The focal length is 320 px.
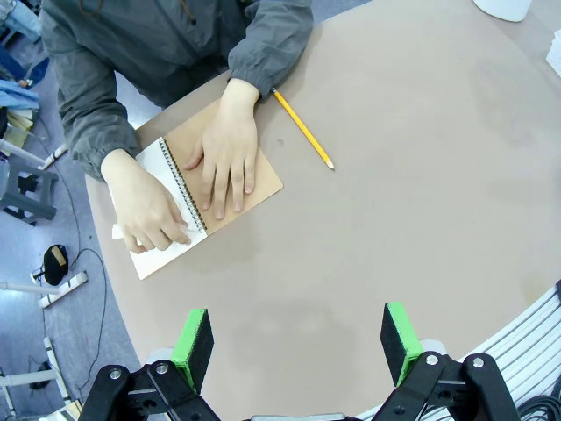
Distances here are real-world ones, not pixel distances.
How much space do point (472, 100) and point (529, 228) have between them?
0.219 metres

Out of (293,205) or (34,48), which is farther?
(34,48)

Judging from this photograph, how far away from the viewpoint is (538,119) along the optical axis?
386 millimetres

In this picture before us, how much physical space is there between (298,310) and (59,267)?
68.71 inches

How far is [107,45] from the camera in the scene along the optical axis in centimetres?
44.3

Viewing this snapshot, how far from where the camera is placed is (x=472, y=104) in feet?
1.376

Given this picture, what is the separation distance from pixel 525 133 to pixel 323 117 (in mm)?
337

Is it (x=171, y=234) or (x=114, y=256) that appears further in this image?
(x=114, y=256)

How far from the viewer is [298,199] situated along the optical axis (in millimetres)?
453

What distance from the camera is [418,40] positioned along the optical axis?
463 mm

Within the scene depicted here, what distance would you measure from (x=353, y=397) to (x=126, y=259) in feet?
1.386

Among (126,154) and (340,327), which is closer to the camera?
(340,327)

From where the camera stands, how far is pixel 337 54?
19.32 inches

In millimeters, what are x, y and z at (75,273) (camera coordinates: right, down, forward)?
(-1185, 346, 1570)

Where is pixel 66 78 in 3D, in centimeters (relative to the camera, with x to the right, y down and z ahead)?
(-37.9, -24.1, 44.0)

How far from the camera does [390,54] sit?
0.469m

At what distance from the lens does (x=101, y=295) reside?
1498mm
